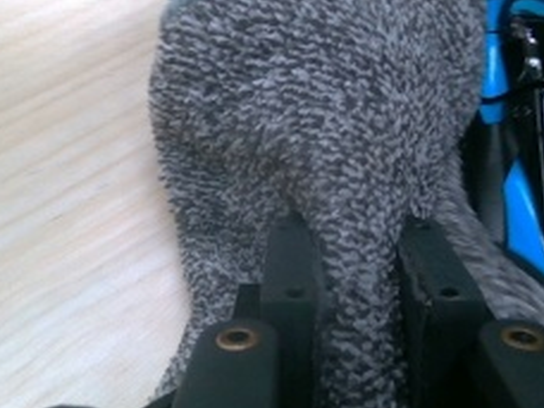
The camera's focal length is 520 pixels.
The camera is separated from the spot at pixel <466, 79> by 4.1 in.
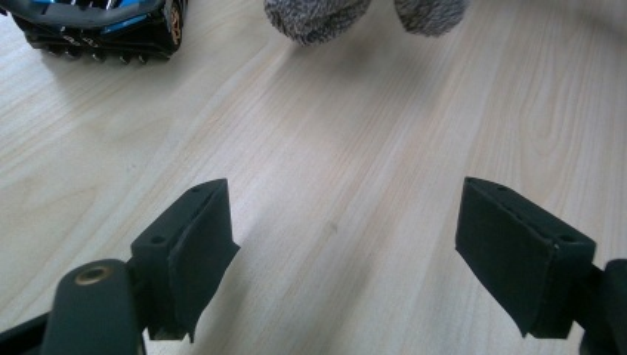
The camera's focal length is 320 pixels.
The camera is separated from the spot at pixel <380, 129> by 6.5 in.
